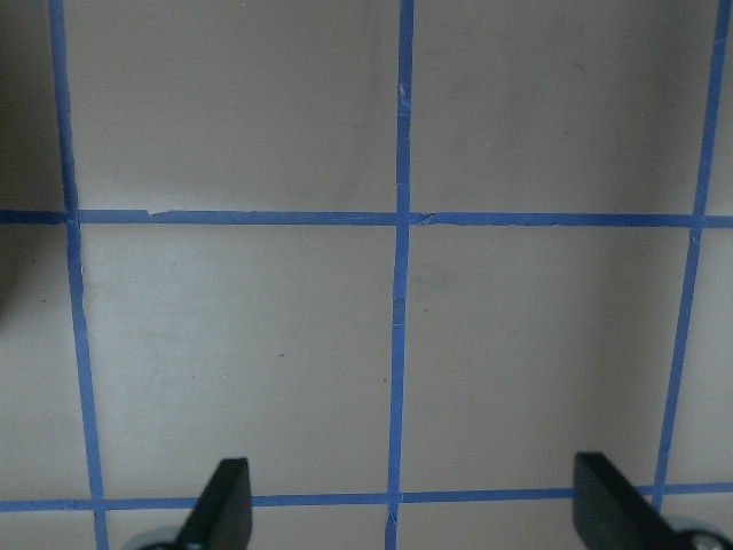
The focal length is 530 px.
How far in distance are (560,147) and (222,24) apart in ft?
0.899

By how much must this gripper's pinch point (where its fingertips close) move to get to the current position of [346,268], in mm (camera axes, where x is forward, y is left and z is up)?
(270, 30, 64)

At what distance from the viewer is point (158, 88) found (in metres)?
0.394

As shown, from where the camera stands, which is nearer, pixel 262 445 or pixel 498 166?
pixel 498 166

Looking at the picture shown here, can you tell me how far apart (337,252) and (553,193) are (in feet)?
0.595

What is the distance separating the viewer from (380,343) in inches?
17.53

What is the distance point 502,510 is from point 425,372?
6.05 inches

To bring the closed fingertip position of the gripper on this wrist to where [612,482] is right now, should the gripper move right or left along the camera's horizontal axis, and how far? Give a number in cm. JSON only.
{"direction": "right", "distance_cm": 4.6}

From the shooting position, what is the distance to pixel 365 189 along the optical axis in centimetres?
41.9

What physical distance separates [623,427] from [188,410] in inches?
15.01

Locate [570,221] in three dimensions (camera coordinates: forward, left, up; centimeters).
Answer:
(43.4, -16.6, 4.5)

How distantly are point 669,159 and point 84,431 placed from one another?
0.531 metres

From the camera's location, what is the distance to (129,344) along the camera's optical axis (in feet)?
1.411

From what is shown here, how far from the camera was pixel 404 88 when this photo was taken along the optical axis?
0.406 metres

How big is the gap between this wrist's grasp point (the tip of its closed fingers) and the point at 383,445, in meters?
0.316

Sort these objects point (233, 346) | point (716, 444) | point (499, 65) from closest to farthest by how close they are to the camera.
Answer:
point (499, 65)
point (233, 346)
point (716, 444)

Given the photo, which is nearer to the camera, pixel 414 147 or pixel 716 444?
pixel 414 147

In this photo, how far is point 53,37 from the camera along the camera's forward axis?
0.382 metres

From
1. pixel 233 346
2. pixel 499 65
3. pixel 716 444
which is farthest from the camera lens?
pixel 716 444

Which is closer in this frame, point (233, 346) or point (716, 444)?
point (233, 346)

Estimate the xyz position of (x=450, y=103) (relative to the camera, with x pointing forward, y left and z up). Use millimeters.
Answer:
(411, -64, 134)

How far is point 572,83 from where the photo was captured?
0.413 metres

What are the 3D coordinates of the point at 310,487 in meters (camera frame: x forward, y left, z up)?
(0.467, 0.050, -0.185)

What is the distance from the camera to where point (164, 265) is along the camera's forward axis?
420mm

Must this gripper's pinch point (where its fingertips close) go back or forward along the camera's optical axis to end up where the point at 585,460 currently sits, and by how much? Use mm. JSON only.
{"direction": "back", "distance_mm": 22}

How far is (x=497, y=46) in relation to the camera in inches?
15.92

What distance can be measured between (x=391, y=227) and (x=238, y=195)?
0.400 ft
